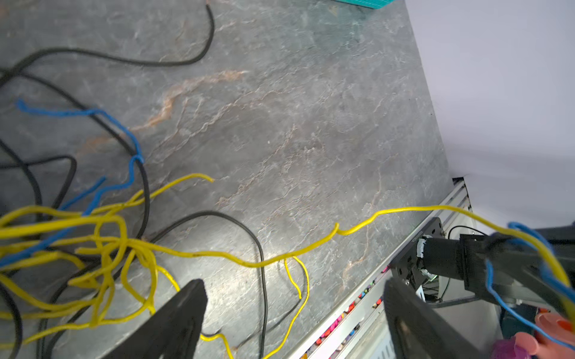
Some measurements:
### Please tell me the depth of point (183,292) as seen from the camera.
A. 28.5 cm
B. 15.2 cm
C. 4.3 cm
D. 8.1 cm
D

### Please tell me the depth of point (198,185) as seen from the camera.
A. 19.6 cm
B. 13.9 cm
C. 27.7 cm
A

### Please tell me the depth of point (478,152) as seen from the camera.
A. 52.9 cm
B. 20.8 cm
C. 84.2 cm
D. 33.2 cm
A

### Please tell me the depth of point (278,269) as seen from the camera.
A. 23.0 cm
B. 32.9 cm
A

### Please tell me the depth of point (177,229) as seen from the camera.
A. 31.4 cm
B. 18.2 cm
B

### Please tell me the depth of point (123,77) as seen from the camera.
A. 67.1 cm
B. 17.4 cm
C. 131.5 cm
D. 34.2 cm
B

### what is distance between point (478,152) and point (278,269)
A. 60.7 cm
B. 107.8 cm
A

